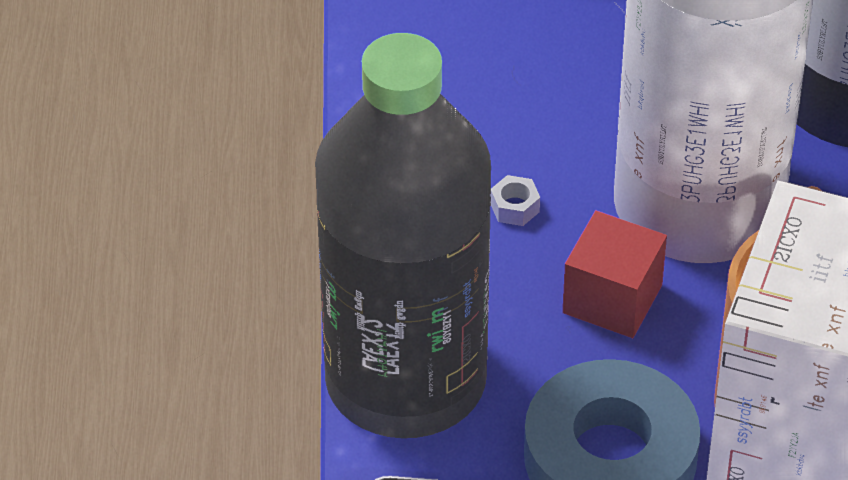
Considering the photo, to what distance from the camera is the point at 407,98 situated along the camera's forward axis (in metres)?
1.10

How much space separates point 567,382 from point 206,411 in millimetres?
940

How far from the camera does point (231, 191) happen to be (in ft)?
7.46

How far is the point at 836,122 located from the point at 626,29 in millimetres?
143

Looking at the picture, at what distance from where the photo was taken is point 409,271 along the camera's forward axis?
114.6 centimetres

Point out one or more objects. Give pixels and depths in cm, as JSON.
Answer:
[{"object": "cube", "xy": [614, 274], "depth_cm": 124.3}]

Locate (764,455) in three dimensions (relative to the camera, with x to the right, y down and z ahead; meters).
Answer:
(0.121, 0.077, 1.056)

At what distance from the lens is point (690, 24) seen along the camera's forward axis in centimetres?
118.2

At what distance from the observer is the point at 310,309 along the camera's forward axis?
7.208ft

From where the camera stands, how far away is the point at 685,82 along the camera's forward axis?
1.21 metres

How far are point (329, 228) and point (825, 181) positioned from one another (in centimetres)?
27.5

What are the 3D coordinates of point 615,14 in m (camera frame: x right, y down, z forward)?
(0.090, -0.106, 1.388)

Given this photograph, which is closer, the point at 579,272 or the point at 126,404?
the point at 579,272

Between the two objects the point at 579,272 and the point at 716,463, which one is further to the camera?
the point at 579,272

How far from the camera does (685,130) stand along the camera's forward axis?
1228 millimetres

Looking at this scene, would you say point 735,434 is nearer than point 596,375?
Yes

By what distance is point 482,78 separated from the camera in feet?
4.47

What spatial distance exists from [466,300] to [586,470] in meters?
0.09
